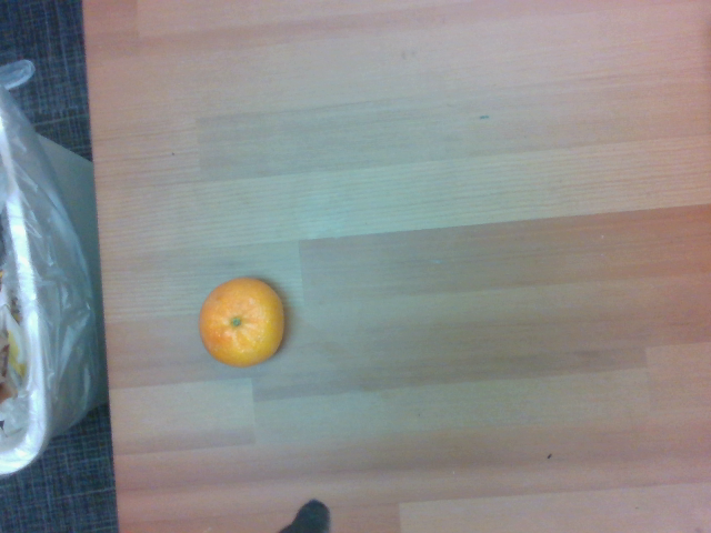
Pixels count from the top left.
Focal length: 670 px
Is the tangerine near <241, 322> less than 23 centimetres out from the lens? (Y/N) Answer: N
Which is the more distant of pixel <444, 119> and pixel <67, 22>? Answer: pixel <67, 22>
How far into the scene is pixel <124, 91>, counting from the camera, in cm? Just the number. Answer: 45.3
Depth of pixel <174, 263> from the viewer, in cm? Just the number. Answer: 44.7
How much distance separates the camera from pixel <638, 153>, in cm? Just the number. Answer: 44.7
